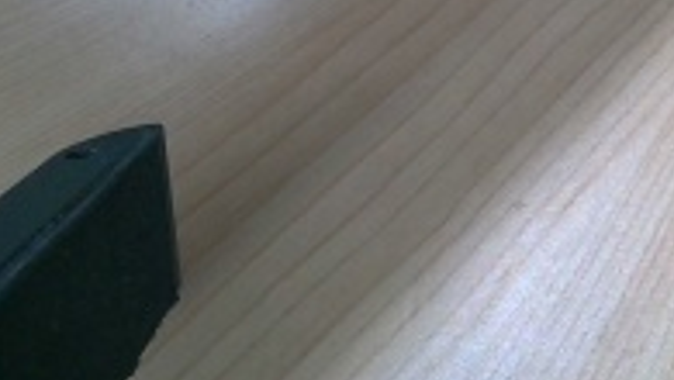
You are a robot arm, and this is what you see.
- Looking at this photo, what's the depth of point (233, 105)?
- 21.4 centimetres
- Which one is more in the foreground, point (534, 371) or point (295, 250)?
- Point (534, 371)
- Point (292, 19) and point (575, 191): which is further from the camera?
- Point (292, 19)
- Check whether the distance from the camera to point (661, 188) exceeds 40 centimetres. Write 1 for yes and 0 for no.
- 0
